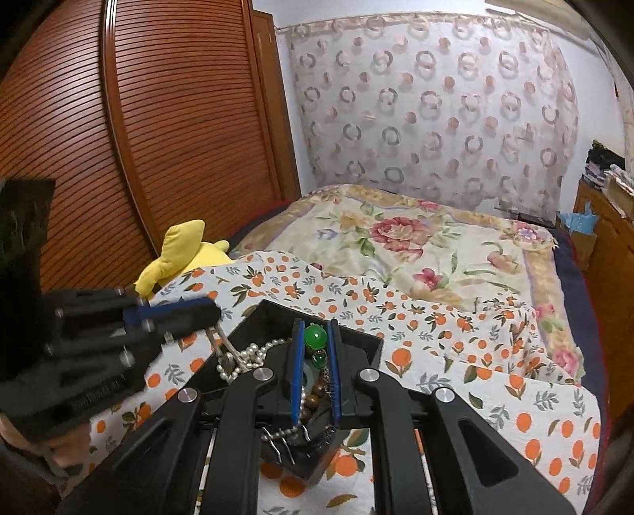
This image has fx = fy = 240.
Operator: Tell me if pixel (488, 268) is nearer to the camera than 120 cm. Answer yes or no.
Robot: Yes
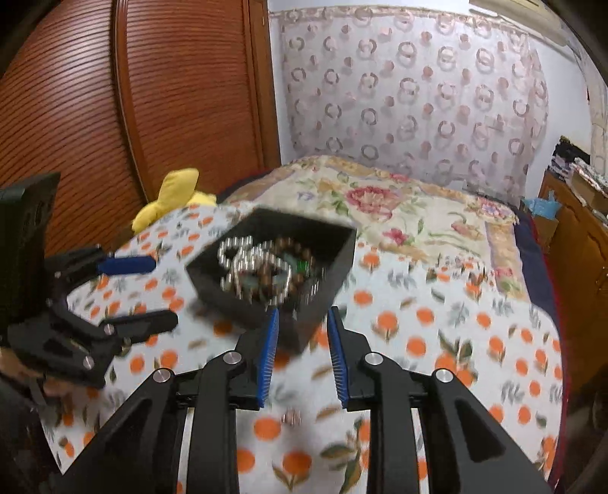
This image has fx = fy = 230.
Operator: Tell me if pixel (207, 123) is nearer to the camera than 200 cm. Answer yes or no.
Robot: Yes
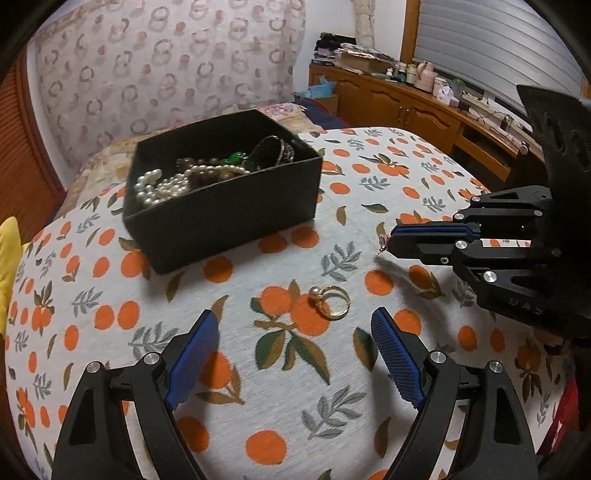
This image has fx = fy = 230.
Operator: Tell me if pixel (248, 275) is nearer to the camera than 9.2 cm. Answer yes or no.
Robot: No
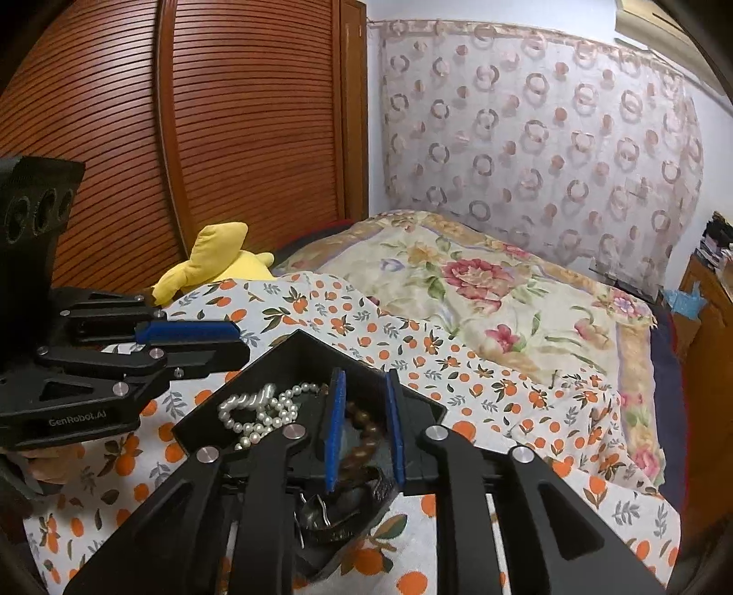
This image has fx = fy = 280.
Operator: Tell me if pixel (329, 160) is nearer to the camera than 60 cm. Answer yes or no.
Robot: No
